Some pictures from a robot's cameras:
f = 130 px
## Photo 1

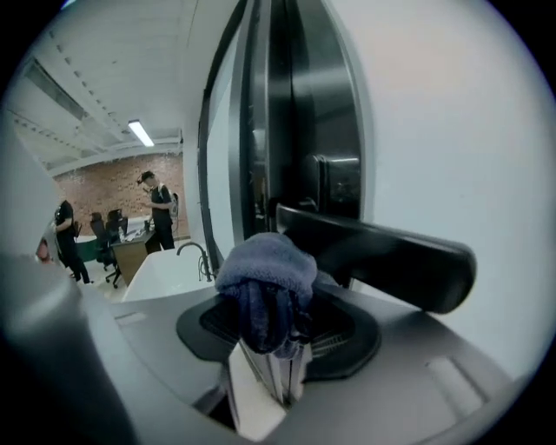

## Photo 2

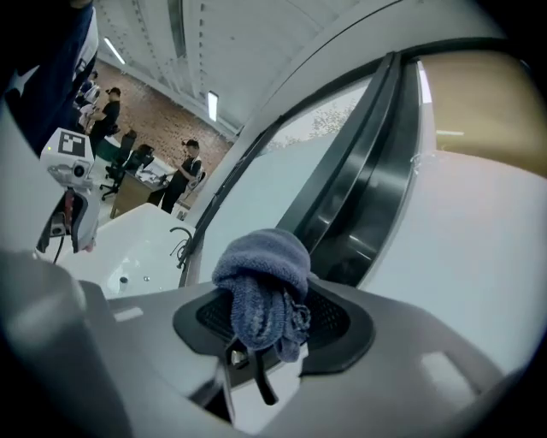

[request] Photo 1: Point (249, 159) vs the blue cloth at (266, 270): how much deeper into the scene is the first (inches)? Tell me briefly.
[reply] 3.2 inches more distance.
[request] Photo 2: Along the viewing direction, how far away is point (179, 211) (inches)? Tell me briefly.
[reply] About 108.7 inches.
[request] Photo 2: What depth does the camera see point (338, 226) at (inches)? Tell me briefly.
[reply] 8.3 inches from the camera.
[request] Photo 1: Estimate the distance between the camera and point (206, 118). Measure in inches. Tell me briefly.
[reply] 51.8 inches from the camera.
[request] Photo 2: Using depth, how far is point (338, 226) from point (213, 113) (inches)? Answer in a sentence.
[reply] They're about 137.0 inches apart.
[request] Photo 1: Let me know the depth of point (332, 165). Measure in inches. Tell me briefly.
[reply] Approximately 4.2 inches.
